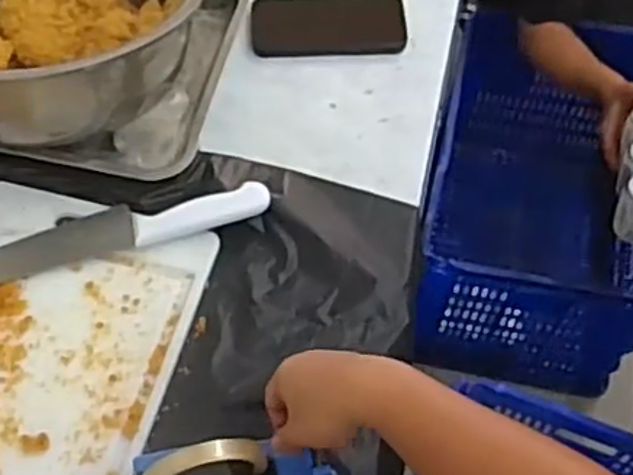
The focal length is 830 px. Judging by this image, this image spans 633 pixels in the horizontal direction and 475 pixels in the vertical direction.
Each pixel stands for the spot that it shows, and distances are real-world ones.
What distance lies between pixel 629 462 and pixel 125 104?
89.5cm

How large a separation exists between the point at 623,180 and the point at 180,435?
801mm

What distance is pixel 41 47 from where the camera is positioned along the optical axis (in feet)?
2.678

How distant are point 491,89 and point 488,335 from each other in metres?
0.579

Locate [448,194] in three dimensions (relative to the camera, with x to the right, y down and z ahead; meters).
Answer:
(0.293, -0.089, 1.927)

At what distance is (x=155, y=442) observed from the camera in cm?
70.0

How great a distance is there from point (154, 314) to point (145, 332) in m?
0.020

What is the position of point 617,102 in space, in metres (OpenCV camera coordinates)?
(0.451, -0.198, 1.327)

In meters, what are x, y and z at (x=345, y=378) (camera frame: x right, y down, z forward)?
(0.018, 0.092, 0.527)

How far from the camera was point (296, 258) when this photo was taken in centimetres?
80.8

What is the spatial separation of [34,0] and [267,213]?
30.8 centimetres

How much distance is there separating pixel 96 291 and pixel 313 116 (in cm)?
31.1

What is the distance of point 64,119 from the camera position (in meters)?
0.790

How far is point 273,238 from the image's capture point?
0.812 m

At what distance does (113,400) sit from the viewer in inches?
27.75

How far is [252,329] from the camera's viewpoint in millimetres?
771

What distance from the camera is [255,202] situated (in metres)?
0.810

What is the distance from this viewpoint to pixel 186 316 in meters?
0.760
